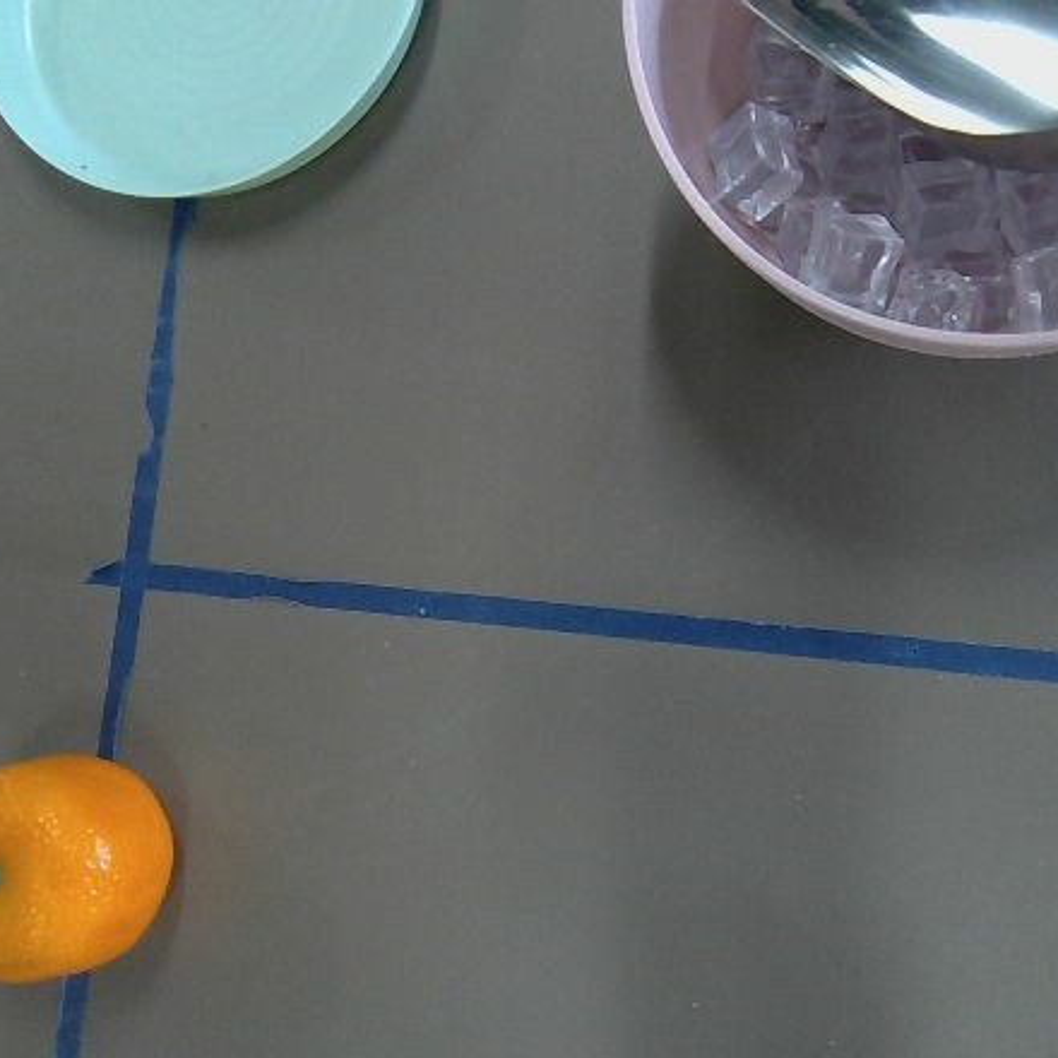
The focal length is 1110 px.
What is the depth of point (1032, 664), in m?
0.360
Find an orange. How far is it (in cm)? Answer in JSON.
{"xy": [49, 864], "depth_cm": 35.1}
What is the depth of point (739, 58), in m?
0.347
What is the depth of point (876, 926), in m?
0.361
